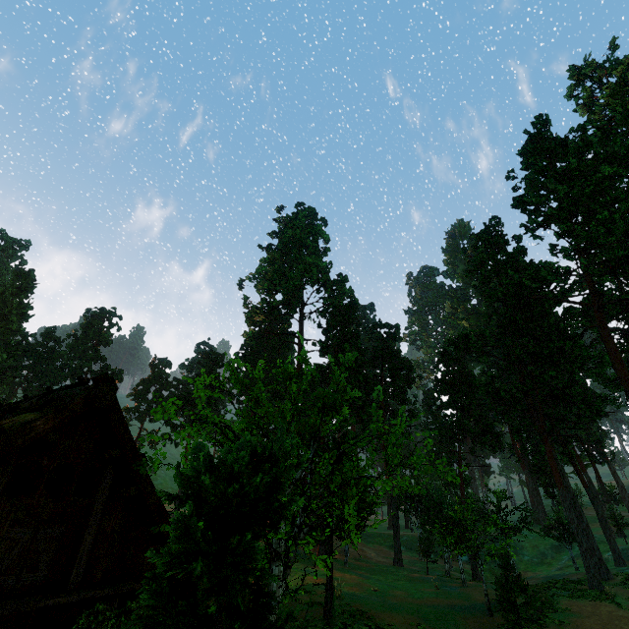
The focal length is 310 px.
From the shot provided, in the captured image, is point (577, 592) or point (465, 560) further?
point (465, 560)

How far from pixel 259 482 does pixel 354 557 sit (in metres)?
40.1

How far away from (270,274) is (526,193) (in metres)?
34.0

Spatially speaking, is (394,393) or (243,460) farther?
(394,393)

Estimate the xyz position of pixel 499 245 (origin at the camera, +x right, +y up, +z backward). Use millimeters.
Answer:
(23029, 8613, -39094)

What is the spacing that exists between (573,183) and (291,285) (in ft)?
110

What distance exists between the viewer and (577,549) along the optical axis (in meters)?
36.8

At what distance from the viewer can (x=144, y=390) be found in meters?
56.6

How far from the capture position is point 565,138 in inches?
1358

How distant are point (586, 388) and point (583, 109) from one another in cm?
3993

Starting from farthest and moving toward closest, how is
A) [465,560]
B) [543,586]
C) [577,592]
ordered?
[465,560], [543,586], [577,592]

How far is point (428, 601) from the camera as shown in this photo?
769 inches

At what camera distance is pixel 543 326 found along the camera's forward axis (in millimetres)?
31250

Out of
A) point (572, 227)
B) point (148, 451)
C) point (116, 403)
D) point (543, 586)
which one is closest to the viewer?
point (116, 403)

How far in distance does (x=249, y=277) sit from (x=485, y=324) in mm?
48621

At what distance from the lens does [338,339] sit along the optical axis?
43.0m

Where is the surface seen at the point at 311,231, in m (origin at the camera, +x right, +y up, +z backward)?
(-0.58, 13.99, -52.97)

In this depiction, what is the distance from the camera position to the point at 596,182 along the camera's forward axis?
28.1 meters

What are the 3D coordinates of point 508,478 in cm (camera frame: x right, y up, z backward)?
(4652, -3922, -7538)

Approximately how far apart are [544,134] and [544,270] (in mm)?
15585

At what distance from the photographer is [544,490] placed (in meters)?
48.6

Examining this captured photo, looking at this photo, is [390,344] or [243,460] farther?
[390,344]

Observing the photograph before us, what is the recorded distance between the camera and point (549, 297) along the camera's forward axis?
3306 centimetres
